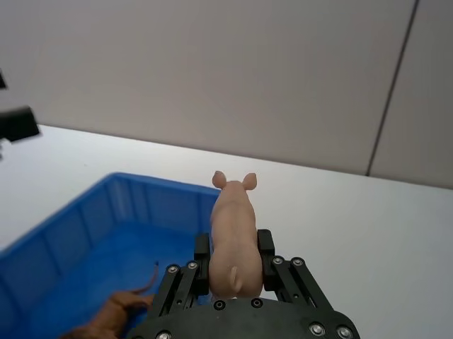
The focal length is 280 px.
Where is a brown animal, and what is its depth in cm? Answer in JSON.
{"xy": [235, 264], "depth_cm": 13.9}
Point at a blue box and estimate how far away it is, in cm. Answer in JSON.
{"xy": [98, 247], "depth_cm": 32.9}
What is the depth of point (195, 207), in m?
0.335
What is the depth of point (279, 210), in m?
0.404
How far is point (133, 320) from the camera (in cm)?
25.1
